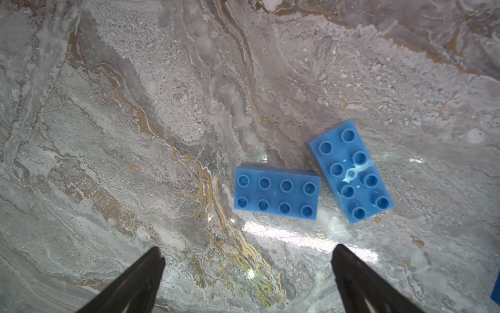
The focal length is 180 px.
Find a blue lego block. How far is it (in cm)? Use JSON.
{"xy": [278, 191], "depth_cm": 13.2}
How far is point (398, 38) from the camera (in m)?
0.13
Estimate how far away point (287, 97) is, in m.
0.14
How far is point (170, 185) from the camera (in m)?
0.17
